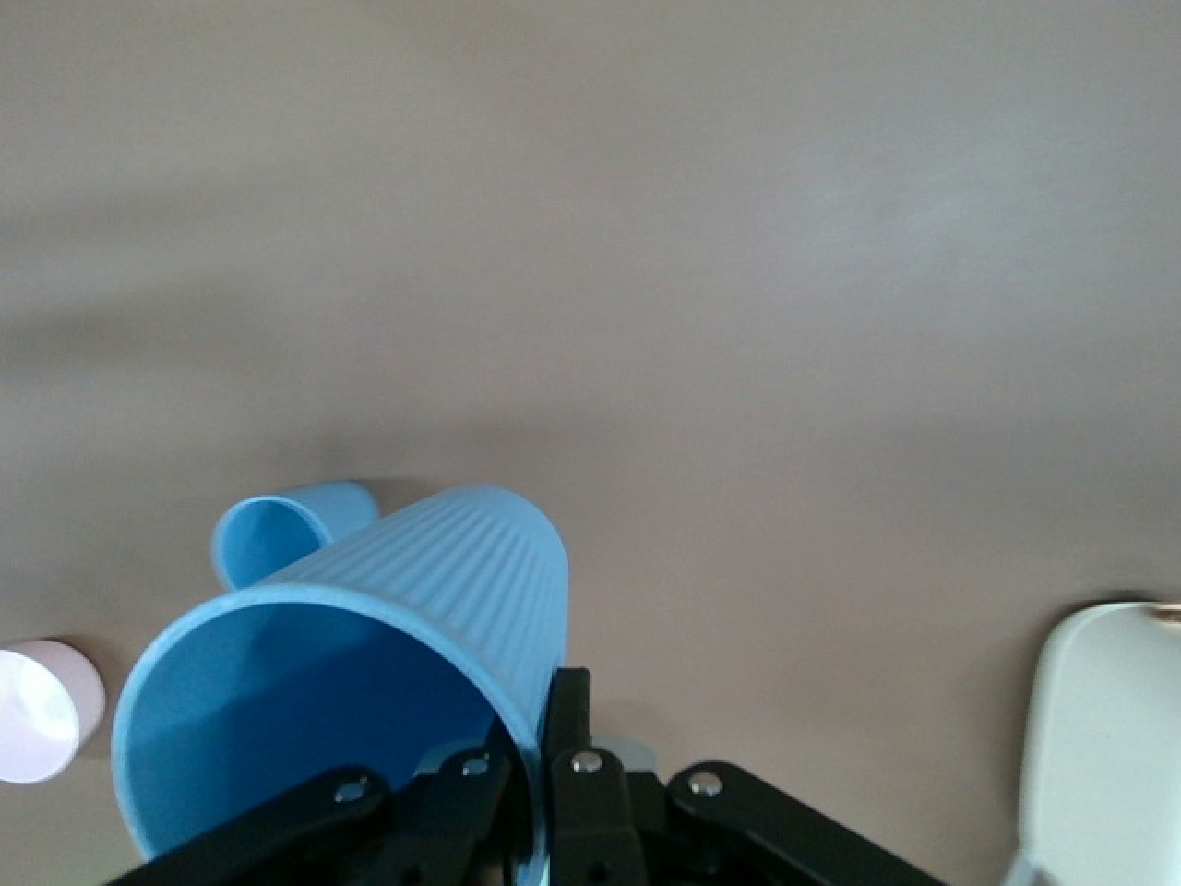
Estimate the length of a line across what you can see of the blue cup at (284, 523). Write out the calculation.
Actual size ≈ 11.2 cm
Edge pixels: (212, 560), (358, 486)
Size in pixels = √((358 − 212)² + (560 − 486)²) = 164 px
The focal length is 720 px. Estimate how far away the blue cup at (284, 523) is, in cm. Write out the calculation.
Distance from the camera = focal length × actual size / size in pixels = 720 × 11.2 / 164 = 49.2 cm
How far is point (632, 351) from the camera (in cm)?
53.2
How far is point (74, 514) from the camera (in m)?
0.606
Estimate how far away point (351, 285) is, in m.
0.543
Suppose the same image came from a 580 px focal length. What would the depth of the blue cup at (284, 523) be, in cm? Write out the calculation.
Distance from the camera = focal length × actual size / size in pixels = 580 × 11.2 / 164 = 39.6 cm
